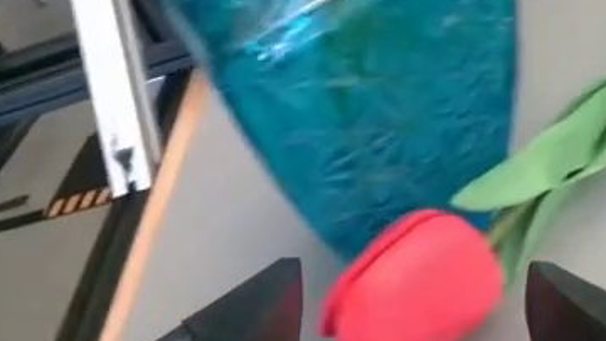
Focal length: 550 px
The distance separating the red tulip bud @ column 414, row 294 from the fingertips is 1.4 cm.
